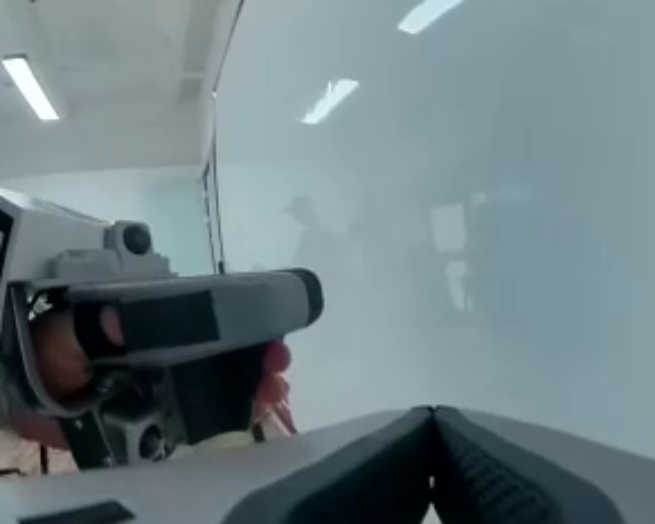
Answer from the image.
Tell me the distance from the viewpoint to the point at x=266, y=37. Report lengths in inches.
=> 20.0
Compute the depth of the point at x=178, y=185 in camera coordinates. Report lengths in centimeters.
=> 541.2
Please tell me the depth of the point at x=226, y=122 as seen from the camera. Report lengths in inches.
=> 35.6
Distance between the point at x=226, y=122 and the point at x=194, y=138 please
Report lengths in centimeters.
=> 504.1
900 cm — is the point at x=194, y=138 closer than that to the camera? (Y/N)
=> Y
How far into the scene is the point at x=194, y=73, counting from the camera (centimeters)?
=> 423.9
